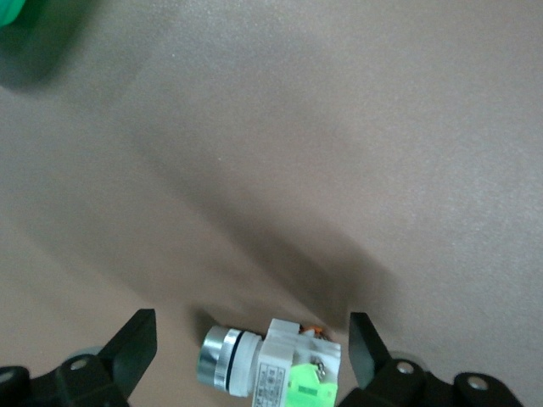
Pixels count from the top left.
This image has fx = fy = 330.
Question: Hey, which is nearer the camera, the spot at (x=20, y=342) or the spot at (x=249, y=97)?
1: the spot at (x=249, y=97)
2: the spot at (x=20, y=342)
Answer: 1

Question: The spot at (x=220, y=84) to the spot at (x=20, y=342), how far?
1: 28 in
2: 15 in
3: 8 in
Answer: 3

Question: Would the spot at (x=305, y=203) be more than 8 in from the camera in this shot?
1: Yes
2: No
Answer: 2

Question: Find the real distance, not the image one, between the spot at (x=216, y=24) and the spot at (x=69, y=204).
1: 7 in
2: 5 in
3: 11 in
4: 3 in
Answer: 2

Question: depth of the spot at (x=69, y=204)
1: 7 in
2: 4 in
Answer: 1

